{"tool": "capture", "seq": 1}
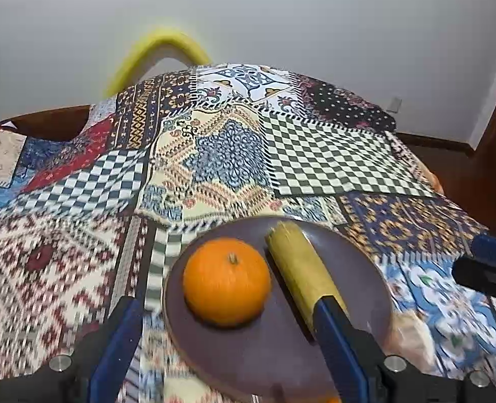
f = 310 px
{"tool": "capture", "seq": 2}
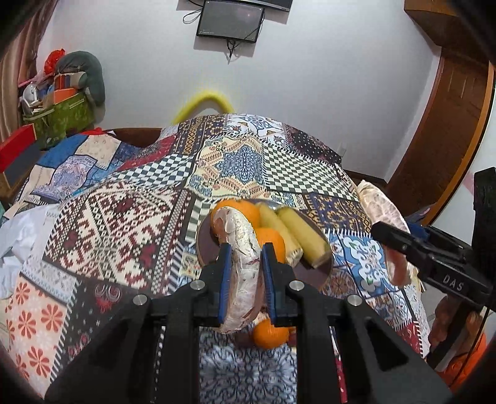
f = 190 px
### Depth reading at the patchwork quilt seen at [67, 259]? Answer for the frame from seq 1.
Close to 237 millimetres.

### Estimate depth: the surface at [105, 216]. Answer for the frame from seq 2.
Roughly 232 millimetres from the viewpoint.

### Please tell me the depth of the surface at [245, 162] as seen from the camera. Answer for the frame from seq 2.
Maybe 419 millimetres.

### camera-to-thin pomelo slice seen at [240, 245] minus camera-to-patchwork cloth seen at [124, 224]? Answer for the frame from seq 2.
-101 millimetres.

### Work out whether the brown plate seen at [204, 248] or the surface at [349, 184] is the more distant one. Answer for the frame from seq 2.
Probably the surface at [349, 184].

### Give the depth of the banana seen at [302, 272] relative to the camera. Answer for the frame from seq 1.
I'd estimate 241 millimetres.

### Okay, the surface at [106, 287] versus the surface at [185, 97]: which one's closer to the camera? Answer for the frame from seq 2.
The surface at [106, 287] is closest.

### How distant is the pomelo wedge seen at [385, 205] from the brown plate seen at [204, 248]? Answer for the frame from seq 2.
214 millimetres

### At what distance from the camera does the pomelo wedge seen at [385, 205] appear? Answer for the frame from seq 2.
That's 159 millimetres.

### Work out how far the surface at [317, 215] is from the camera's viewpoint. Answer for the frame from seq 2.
The surface at [317, 215] sits about 346 millimetres away.

